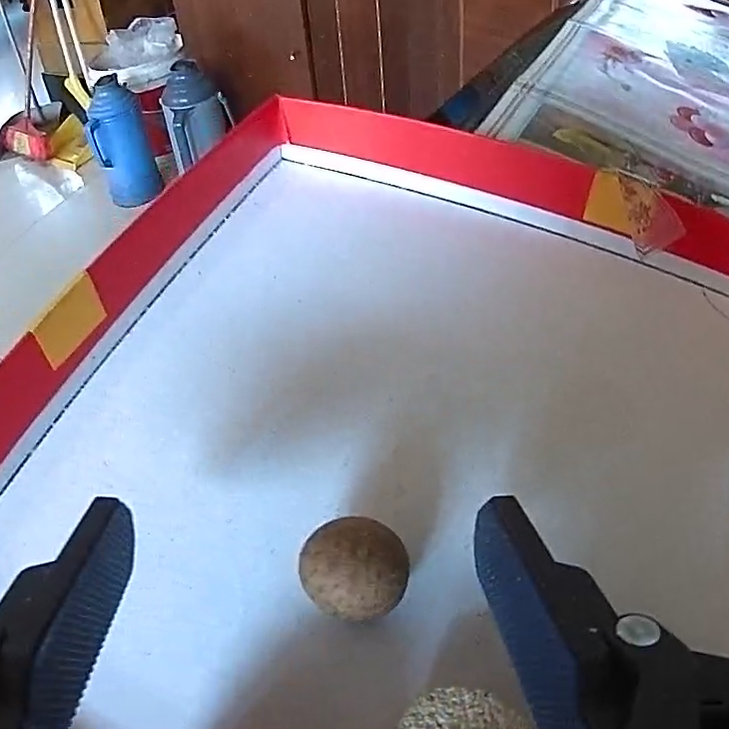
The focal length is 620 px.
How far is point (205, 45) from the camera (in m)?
1.478
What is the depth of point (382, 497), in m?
0.146
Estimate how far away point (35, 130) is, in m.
1.888
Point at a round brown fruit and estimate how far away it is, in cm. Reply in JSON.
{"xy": [355, 560], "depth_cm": 11.6}
